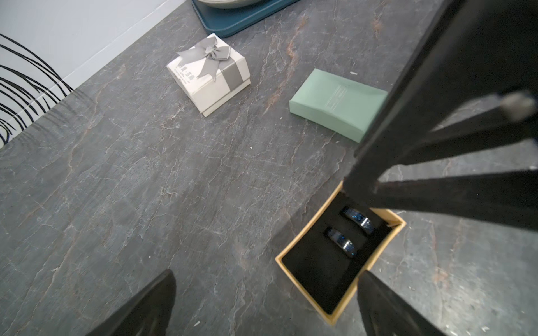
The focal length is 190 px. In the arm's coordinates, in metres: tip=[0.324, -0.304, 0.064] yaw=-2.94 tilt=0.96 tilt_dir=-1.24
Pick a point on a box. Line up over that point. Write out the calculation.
Box: pixel (210, 92)
Spot straight below the gripper: (282, 275)
Error right in the image ≈ -0.073 m
Error up in the image ≈ 0.175 m
Image right, in the arm's axes = (cos(yaw), sin(yaw)) = (cos(-2.94), sin(-2.94)) = (-0.980, -0.200)
Image up, in the arm's axes = (-sin(yaw), cos(yaw)) = (0.200, -0.980)
Move = error right × image right + error up × image up = -0.073 × (-0.980, -0.200) + 0.175 × (0.200, -0.980) = (0.107, -0.157) m
Target = tip + move = (0.324, -0.304) + (0.107, -0.157) = (0.431, -0.461) m
Distance to move = √(0.107² + (-0.157)²) = 0.190 m
Lined up before the move (within 0.02 m)? 0.190 ≥ 0.02, so no
